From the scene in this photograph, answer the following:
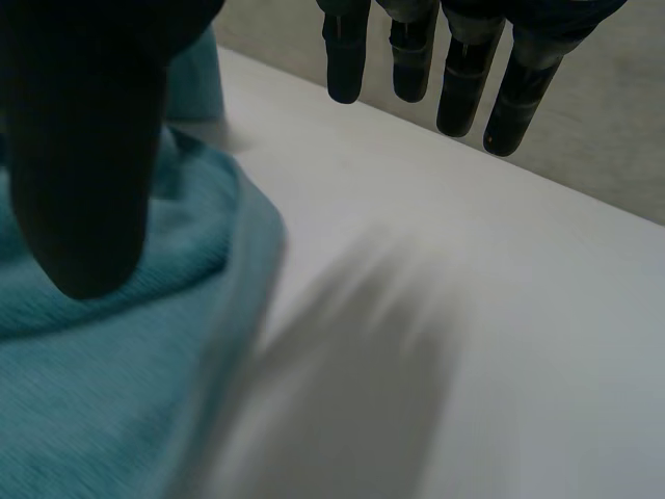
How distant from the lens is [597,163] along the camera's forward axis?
53.8 cm

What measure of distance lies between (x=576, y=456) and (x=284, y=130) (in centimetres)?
43.7

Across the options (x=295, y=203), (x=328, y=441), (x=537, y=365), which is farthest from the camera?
(x=295, y=203)

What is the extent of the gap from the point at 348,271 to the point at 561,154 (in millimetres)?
395

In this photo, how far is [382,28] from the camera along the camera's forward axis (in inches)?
23.70

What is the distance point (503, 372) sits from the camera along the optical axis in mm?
301

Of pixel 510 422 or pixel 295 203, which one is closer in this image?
pixel 510 422

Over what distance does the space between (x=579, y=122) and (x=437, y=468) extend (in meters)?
0.488

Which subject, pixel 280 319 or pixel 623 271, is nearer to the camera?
pixel 280 319

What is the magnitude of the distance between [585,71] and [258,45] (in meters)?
0.508

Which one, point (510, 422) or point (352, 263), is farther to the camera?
point (352, 263)

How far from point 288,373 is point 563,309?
259mm

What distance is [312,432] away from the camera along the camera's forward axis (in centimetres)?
24.3

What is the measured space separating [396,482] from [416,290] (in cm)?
15.4

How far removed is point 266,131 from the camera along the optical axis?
50.3 centimetres

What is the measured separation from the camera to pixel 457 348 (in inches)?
12.18

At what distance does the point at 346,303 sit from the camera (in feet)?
1.052

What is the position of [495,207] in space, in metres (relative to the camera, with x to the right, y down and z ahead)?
(0.194, -0.045, 0.477)

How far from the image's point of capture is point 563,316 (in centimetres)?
35.8

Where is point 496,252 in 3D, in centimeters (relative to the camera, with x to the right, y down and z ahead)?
(16.7, 0.6, 40.9)

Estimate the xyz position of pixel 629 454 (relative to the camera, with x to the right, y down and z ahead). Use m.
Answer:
(0.198, 0.137, 0.267)

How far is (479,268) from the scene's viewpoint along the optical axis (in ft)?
1.258

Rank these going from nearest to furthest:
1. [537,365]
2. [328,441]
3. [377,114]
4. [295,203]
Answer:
[328,441], [537,365], [295,203], [377,114]
